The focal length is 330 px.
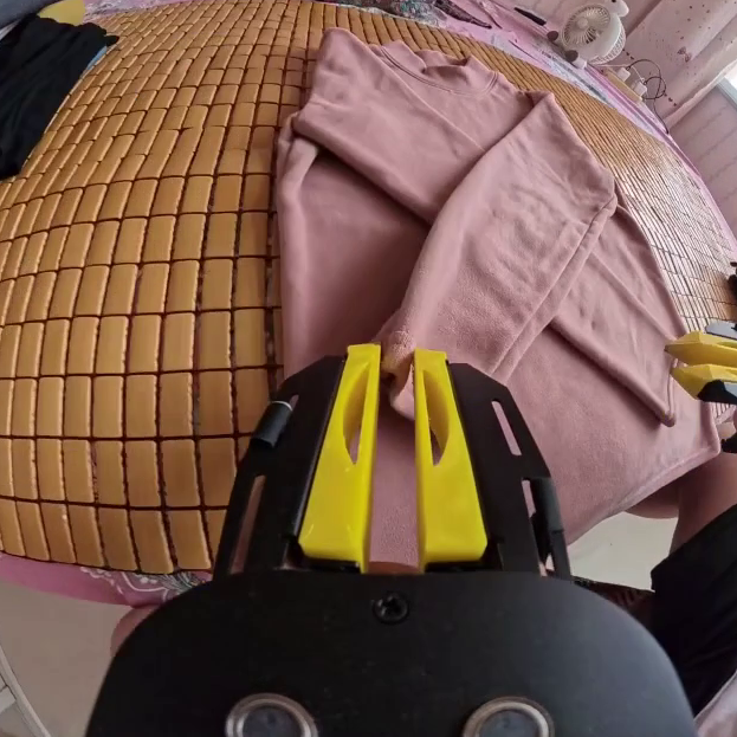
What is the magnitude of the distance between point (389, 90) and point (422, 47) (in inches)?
13.29

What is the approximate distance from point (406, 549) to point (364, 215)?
0.300m

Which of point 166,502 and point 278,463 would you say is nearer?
point 278,463

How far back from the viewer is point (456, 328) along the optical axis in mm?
270

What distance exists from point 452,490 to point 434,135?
1.505 feet

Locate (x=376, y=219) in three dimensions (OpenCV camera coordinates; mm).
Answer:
(6, -147, 308)

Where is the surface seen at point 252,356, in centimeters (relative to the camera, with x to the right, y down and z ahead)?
(-9.1, -0.8, 25.3)

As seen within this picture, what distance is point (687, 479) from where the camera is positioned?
1.315ft

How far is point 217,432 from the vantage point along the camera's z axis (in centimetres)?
23.3

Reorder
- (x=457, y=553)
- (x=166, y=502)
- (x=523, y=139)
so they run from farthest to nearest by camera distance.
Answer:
(x=523, y=139) → (x=166, y=502) → (x=457, y=553)

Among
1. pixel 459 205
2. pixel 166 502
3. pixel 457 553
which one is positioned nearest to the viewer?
pixel 457 553

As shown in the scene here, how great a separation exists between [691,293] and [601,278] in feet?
1.265

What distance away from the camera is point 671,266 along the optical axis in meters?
0.483

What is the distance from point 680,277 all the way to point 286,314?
769mm

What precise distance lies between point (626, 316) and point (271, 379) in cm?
44.7

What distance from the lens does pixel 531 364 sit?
0.998ft

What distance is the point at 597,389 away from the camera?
317 millimetres

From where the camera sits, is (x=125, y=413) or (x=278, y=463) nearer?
(x=278, y=463)

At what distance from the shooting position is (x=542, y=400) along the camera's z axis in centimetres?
29.7

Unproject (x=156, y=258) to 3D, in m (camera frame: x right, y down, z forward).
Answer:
(-0.193, -0.094, 0.256)

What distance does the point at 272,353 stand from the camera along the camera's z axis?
10.13 inches

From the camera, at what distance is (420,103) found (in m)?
0.381

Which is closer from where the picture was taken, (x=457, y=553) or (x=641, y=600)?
(x=457, y=553)
